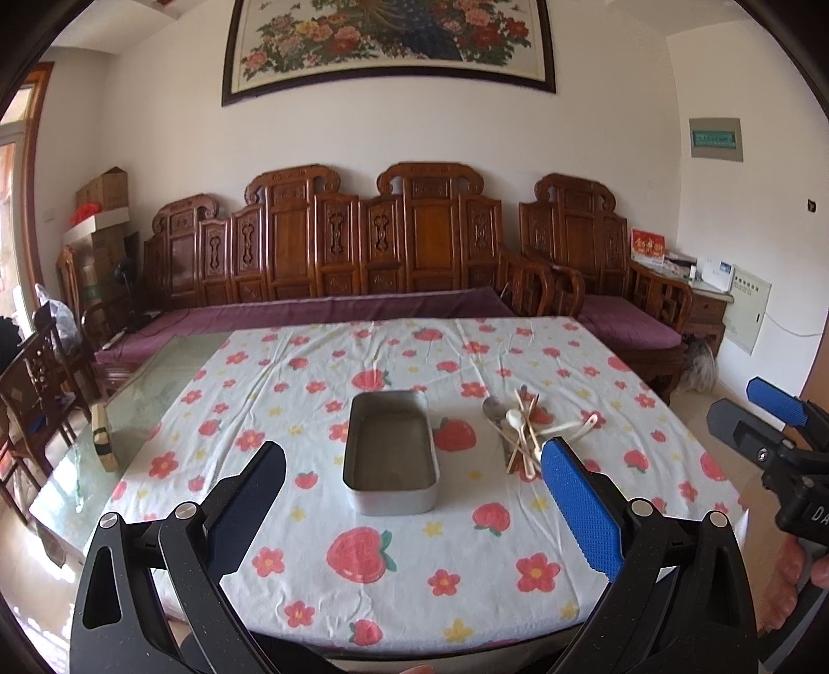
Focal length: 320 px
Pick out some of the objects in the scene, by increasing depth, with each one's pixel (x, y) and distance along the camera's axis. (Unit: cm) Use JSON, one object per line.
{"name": "strawberry print tablecloth", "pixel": [496, 560], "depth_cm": 30.8}
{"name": "rectangular metal container", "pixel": [390, 465], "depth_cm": 45.1}
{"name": "metal spoon", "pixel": [493, 409], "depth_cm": 54.5}
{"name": "carved wooden sofa", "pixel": [300, 249], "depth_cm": 144.2}
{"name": "carved wooden sofa", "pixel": [572, 225], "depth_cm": 144.6}

